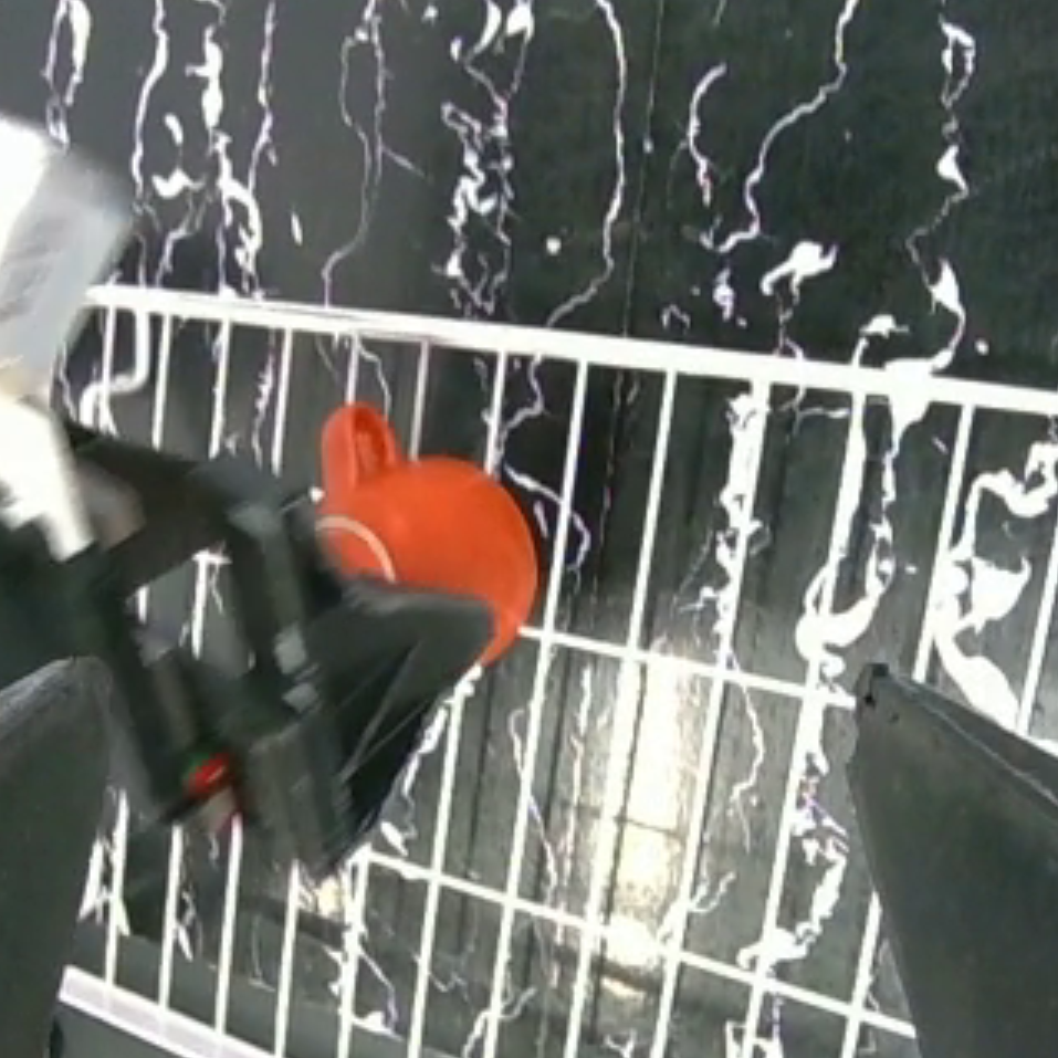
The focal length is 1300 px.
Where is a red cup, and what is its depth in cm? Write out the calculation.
Position in the image: (412, 522)
Opposite edges: (322, 460), (533, 597)
Apparent size = sqrt((533 - 322)**2 + (597 - 460)**2) = 252 px
Physical size ~ 7.3 cm
Depth = focal length * physical size / apparent size = 1300 * 7.3 / 252 = 37.7 cm
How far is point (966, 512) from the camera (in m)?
0.37
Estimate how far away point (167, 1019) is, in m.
0.47
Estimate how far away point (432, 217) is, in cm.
43.8
